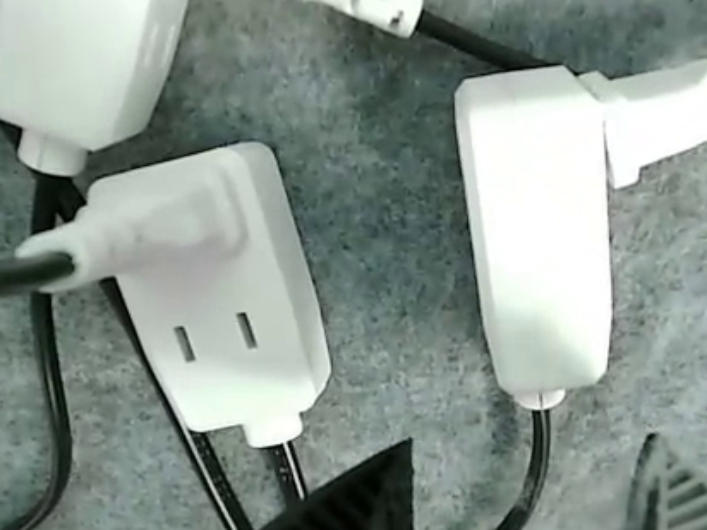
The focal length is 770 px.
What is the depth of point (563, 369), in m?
0.128
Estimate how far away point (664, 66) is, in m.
0.136
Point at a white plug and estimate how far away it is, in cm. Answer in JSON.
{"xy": [194, 234], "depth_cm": 11.9}
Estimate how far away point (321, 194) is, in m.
0.147
